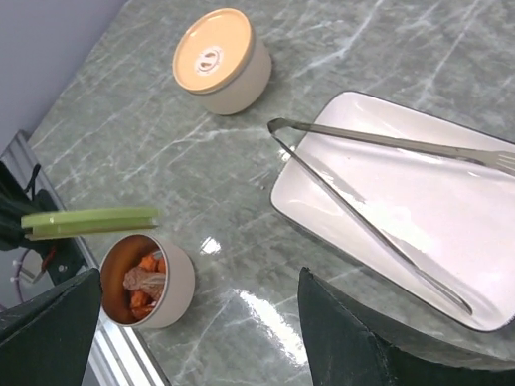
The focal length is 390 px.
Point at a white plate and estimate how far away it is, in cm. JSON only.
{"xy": [449, 212], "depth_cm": 35.4}
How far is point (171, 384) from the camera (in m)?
0.487
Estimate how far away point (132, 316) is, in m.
0.510
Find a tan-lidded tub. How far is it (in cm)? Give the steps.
Pixel: (222, 64)
Edge pixels: (189, 27), (258, 96)
Span in the image = sqrt((258 - 189)^2 + (96 - 27)^2) = 98 px
Actual span ≈ 13.1 cm
Depth = focal length * actual span / span in the image = 390 * 13.1 / 98 = 52.1 cm
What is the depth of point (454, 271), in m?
0.338
